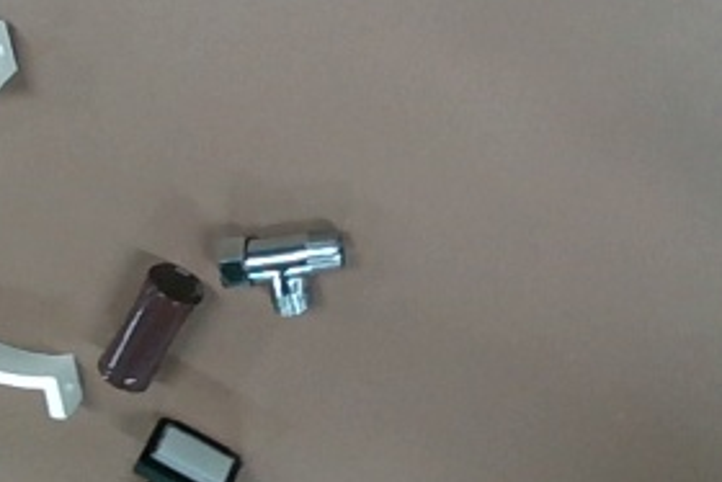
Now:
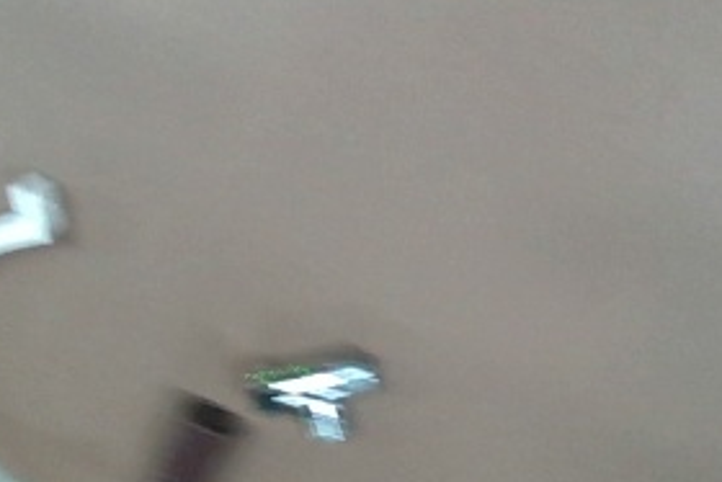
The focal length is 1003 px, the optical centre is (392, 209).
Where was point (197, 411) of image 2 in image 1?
[158, 276]
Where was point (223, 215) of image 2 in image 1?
[196, 77]
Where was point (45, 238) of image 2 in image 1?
[3, 89]
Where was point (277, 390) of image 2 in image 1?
[243, 264]
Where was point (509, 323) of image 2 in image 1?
[489, 212]
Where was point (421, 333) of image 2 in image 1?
[397, 215]
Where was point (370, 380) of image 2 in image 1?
[341, 260]
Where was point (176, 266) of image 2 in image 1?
[144, 127]
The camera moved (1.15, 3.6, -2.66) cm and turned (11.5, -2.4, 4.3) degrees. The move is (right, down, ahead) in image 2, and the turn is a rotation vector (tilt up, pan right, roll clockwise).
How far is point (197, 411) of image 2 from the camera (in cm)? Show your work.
In image 1: (158, 276)
Lens distortion: small
With the camera's turn undone = (158, 276) rotated by (-11.5, 2.4, -4.3) degrees = (208, 499)
Parallax in y = 499 - 411 = 88 px
Pixels from centre = 499 - 209 = 290 px
Depth = (focal length * move down - pixels from centre * move ahead) / parallax = (1003 * 3.6 - 290 * (-2.66)) / 88 = (3610.8 - (-771.4)) / 88 = 4382.2 / 88 = 49.8 cm
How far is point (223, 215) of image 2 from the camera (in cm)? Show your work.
In image 1: (196, 77)
Lens distortion: small
With the camera's turn undone = (196, 77) rotated by (-11.5, 2.4, -4.3) degrees = (239, 293)
Parallax in y = 293 - 215 = 78 px
Pixels from centre = 293 - 209 = 84 px
Depth = (focal length * move down - pixels from centre * move ahead) / parallax = (1003 * 3.6 - 84 * (-2.66)) / 78 = (3610.8 - (-223.44)) / 78 = 3834.24 / 78 = 49.2 cm
